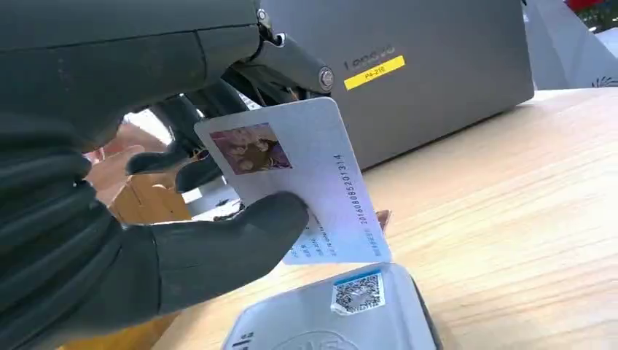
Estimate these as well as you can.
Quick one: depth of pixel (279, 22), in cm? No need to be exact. 35 centimeters
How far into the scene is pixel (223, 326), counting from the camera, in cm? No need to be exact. 22 centimeters
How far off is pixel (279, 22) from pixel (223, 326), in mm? 310 millimeters
